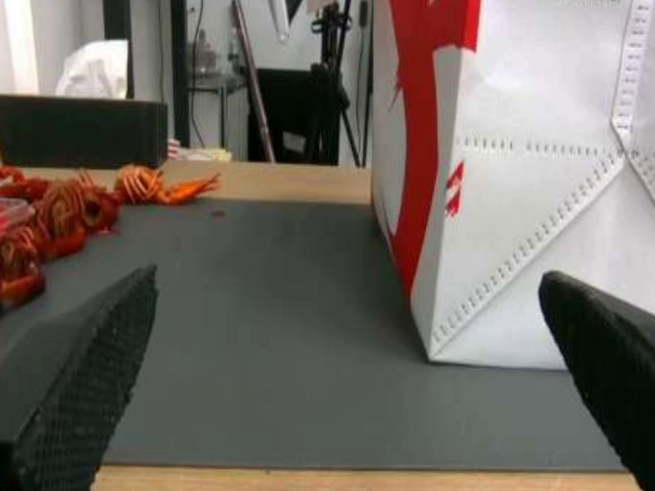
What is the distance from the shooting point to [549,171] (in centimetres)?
24.8

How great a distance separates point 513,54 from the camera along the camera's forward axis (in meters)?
0.235

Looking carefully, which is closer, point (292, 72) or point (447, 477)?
point (447, 477)

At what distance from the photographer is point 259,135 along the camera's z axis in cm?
266.1

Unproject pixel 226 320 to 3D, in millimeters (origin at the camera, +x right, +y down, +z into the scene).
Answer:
(-66, 37, 301)

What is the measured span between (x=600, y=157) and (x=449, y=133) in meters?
0.080

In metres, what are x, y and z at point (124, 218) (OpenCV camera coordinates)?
(-0.213, -0.021, 0.478)

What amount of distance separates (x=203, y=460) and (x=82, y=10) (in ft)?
2.972

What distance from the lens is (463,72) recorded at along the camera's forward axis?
234 mm

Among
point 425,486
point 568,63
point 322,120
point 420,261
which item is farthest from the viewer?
point 322,120

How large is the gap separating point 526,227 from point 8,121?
0.712 metres

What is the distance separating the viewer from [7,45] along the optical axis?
703 mm

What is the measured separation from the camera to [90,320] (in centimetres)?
9.1

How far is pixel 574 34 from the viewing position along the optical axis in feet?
0.773

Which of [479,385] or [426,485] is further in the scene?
[479,385]

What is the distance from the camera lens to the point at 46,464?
0.072 m

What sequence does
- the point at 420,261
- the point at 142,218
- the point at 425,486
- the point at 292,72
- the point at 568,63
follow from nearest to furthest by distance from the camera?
1. the point at 425,486
2. the point at 568,63
3. the point at 420,261
4. the point at 142,218
5. the point at 292,72

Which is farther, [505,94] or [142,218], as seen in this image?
[142,218]

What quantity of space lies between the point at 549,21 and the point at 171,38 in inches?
45.43

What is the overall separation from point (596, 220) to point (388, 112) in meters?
0.149

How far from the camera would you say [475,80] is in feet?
0.773

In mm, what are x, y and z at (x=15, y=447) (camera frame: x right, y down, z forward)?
(-46, 23, 66)

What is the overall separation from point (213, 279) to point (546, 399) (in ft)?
0.776
